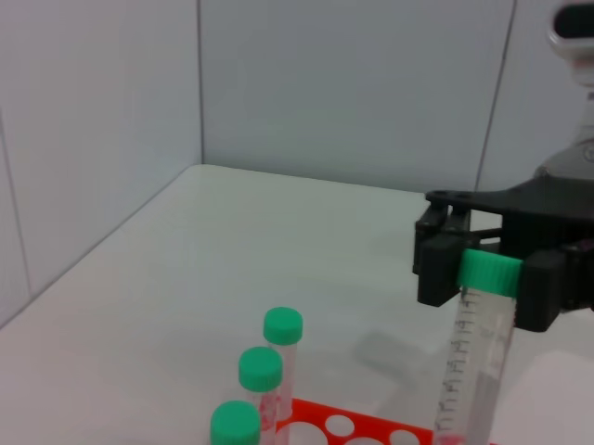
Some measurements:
In this photo, of the spot at pixel 583,322 and the spot at pixel 169,183, the one closer to the camera is the spot at pixel 583,322.
The camera's distance to the spot at pixel 119,303 comes out to 486 millimeters.
From the lens, the spot at pixel 168,184 is about 703 millimeters away.
Seen from the camera, the spot at pixel 475,31 lies at a depth of 647 millimeters.
From the viewpoint of this photo, the spot at pixel 220,19 is 691 millimeters away.
